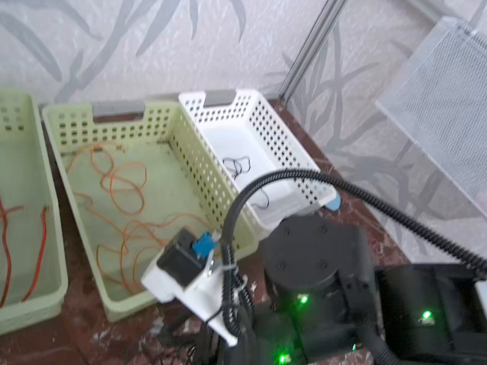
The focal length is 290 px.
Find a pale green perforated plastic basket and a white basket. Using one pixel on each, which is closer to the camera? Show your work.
Pale green perforated plastic basket: pixel (159, 140), depth: about 55.4 cm
White basket: pixel (242, 127), depth: about 68.7 cm
Comparison: 55.4 < 68.7
Closer: pale green perforated plastic basket
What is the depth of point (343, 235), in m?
0.195
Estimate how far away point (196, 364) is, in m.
0.221
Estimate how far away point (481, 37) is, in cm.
53.1
